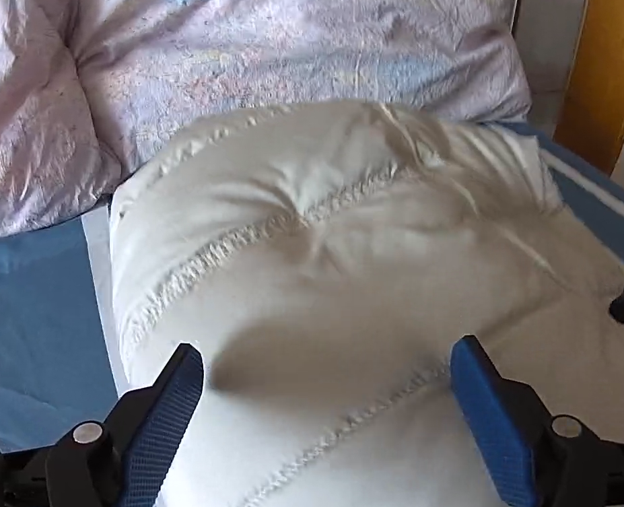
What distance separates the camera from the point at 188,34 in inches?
14.19

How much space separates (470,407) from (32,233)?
15.36 inches

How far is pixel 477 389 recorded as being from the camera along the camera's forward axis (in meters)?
0.094

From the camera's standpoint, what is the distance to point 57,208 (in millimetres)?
336

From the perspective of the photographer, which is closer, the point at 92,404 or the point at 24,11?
the point at 92,404

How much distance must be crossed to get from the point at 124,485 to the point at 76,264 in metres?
0.294

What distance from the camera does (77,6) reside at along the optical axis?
1.050 feet

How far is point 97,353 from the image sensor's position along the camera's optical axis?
0.815 feet

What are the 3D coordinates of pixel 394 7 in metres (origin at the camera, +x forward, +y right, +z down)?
(0.379, 0.085, -0.260)

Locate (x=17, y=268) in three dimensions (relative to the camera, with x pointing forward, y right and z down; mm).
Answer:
(298, -258, 16)

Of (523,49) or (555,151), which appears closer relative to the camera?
(555,151)

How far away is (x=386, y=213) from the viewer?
170mm

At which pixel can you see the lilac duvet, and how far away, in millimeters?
(196, 24), 359 millimeters

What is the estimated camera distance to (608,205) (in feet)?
1.316

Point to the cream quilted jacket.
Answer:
[357, 287]

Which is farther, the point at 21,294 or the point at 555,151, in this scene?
the point at 555,151

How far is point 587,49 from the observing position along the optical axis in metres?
1.117

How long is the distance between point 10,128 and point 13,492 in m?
0.345

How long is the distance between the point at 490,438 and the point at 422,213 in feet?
0.350
